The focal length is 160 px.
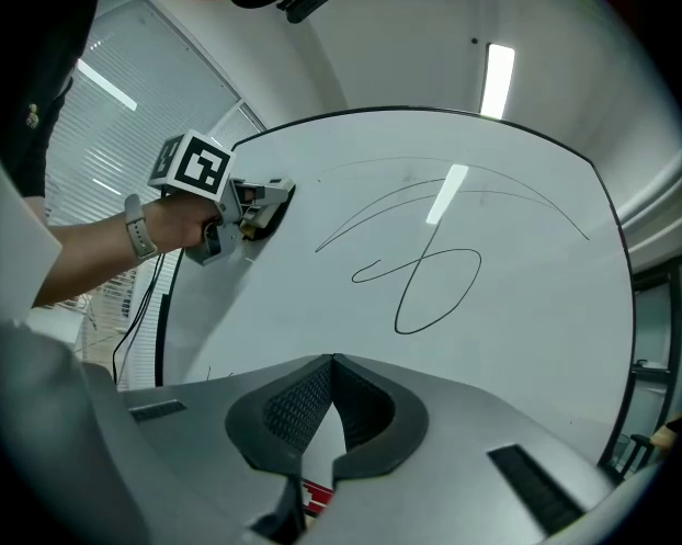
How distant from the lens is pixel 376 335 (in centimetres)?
19.7

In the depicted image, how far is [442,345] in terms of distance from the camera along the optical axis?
0.173m

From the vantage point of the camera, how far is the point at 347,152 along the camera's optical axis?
286 millimetres

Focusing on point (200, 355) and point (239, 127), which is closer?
point (200, 355)

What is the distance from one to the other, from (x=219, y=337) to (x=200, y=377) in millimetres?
125

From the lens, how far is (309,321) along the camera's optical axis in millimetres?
223

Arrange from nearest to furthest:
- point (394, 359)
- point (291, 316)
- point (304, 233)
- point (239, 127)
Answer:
point (394, 359)
point (291, 316)
point (304, 233)
point (239, 127)

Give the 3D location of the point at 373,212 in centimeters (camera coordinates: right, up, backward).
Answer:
(4.9, 9.1, -23.9)

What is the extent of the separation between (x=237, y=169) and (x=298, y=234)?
0.357 m

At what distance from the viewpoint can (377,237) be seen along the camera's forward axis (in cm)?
22.7

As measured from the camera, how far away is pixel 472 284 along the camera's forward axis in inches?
7.05

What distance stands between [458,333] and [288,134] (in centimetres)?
57.4

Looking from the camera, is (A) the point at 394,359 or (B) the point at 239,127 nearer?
(A) the point at 394,359

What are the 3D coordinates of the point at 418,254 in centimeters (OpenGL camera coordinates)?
(10.2, 2.3, -20.7)

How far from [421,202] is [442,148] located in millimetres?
142

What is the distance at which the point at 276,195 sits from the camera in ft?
0.785

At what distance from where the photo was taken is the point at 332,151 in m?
0.297

